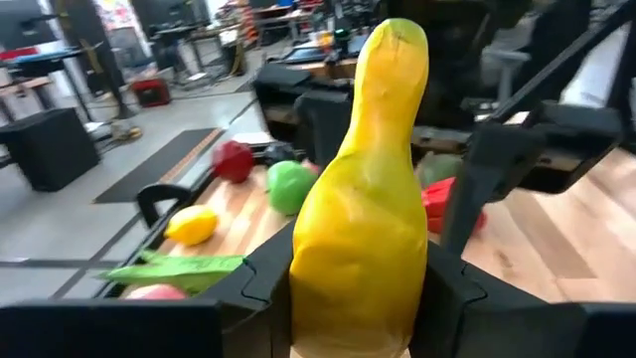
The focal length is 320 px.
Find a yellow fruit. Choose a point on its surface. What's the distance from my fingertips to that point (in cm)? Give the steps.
Where the fingertips would meet: at (349, 237), depth ≈ 11.0 cm
Yellow fruit: at (191, 228), depth ≈ 44.8 cm
Ahead = object depth - fingertip depth = 44.8 - 11.0 = 33.8 cm
Right of the fingertips ≈ -19.0 cm
Down from the fingertips ≈ 4.6 cm
Distance = √(ahead² + right² + down²) = √(33.8² + (-19.0)² + 4.6²) = 39.0 cm
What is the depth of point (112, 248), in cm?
196.2
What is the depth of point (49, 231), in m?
2.24
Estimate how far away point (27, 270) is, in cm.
189.9
